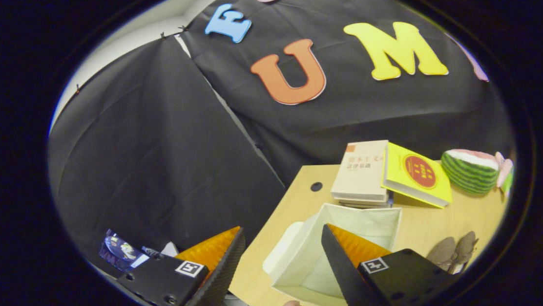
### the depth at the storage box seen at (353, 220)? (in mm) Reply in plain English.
From the viewpoint of this photo, the storage box seen at (353, 220) is 316mm away.

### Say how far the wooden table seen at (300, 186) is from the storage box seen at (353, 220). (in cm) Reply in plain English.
The 3D distance between the wooden table seen at (300, 186) and the storage box seen at (353, 220) comes to 39.7cm.

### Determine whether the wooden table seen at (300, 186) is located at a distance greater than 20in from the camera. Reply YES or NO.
YES.

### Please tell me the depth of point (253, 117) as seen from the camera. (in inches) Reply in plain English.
Point (253, 117) lies at roughly 34.1in from the camera.

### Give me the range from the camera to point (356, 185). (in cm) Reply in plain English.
The distance between the lens and point (356, 185) is 39.6cm.

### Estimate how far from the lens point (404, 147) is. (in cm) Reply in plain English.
The estimated depth of point (404, 147) from the camera is 52.0cm.

